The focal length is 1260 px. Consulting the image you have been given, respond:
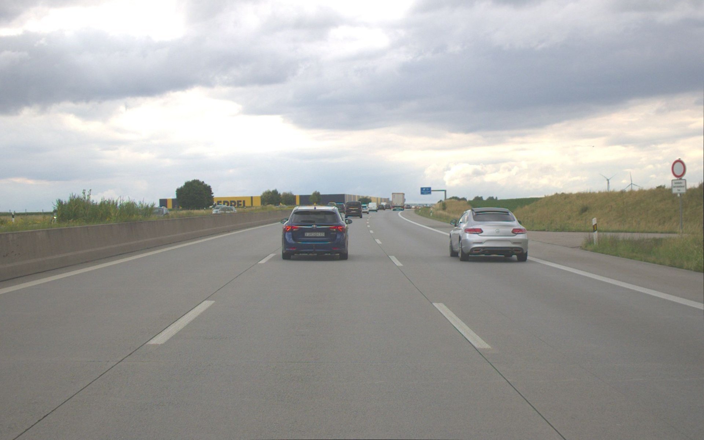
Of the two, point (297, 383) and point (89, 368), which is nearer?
point (297, 383)

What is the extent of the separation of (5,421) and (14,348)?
4.57 m

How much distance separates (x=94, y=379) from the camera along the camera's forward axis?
10.9m

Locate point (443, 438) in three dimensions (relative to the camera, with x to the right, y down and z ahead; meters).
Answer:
(0.62, 1.45, 8.26)

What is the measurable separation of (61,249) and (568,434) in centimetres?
2141

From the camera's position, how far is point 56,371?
37.3 feet

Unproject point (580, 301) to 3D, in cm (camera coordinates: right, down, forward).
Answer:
(365, 135, 1989)

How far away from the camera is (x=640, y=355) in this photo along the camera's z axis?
12888 mm

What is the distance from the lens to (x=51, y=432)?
27.7ft

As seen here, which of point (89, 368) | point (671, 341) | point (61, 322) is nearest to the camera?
point (89, 368)

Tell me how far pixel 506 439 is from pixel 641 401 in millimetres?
2055

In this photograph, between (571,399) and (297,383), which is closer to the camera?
(571,399)

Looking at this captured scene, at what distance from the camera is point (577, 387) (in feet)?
34.9

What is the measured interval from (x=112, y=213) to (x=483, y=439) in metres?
33.2

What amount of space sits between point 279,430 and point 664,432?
2.61 meters

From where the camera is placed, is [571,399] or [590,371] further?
[590,371]

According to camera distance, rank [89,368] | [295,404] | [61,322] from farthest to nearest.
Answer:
[61,322] → [89,368] → [295,404]

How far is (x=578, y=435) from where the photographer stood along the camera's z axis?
8379mm

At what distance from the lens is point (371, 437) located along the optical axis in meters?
8.24

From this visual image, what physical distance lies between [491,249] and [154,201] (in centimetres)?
1562

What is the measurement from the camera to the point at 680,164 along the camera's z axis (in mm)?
50484

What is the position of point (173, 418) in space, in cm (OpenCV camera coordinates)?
(-126, 144, 898)

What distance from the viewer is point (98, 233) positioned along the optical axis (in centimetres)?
3257
